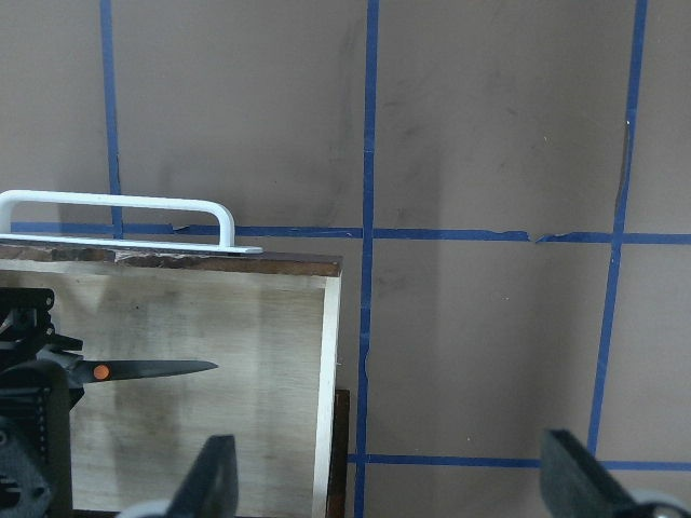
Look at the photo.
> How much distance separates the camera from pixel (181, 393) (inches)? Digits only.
15.0
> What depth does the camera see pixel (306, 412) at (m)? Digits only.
0.384
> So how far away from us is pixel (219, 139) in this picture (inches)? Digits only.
18.7
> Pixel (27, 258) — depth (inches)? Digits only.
12.3
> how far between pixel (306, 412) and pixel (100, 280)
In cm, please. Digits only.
18.6
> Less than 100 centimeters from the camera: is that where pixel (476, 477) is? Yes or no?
Yes
